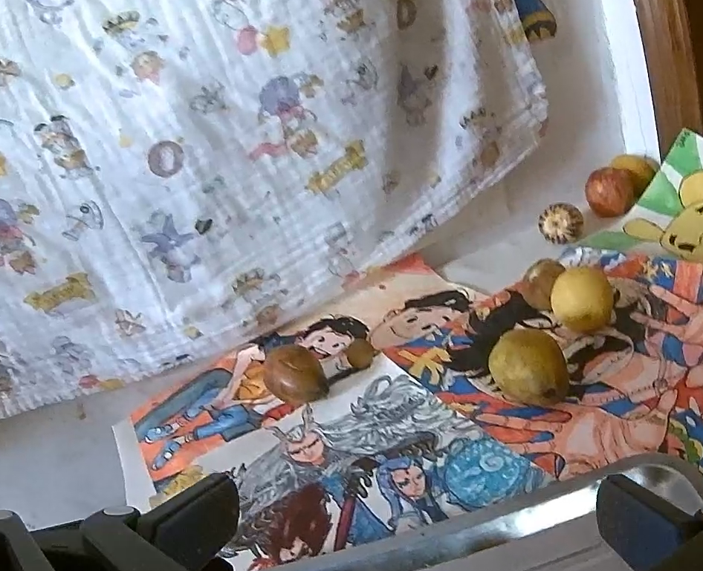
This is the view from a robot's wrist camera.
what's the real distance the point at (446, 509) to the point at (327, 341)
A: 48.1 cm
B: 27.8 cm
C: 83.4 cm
B
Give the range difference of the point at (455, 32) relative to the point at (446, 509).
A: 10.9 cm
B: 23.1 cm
B
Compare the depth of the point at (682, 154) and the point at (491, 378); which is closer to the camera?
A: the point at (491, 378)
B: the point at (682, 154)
A
